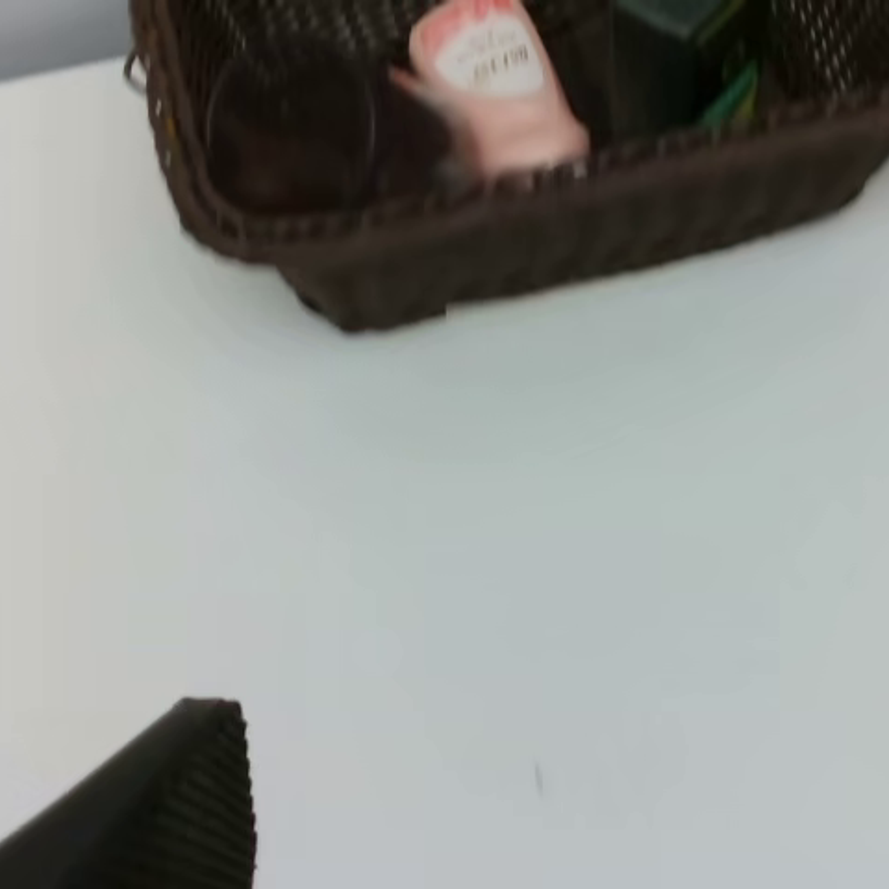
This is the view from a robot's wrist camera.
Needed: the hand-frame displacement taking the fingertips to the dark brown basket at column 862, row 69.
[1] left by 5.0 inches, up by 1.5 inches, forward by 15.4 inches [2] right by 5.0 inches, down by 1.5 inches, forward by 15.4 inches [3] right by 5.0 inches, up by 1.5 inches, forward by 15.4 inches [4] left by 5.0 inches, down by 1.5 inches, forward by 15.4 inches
[3] right by 5.0 inches, up by 1.5 inches, forward by 15.4 inches

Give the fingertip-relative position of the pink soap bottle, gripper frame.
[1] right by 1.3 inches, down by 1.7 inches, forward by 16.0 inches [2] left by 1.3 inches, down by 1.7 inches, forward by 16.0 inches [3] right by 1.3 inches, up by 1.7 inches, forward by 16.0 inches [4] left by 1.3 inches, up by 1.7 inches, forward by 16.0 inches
[4] left by 1.3 inches, up by 1.7 inches, forward by 16.0 inches

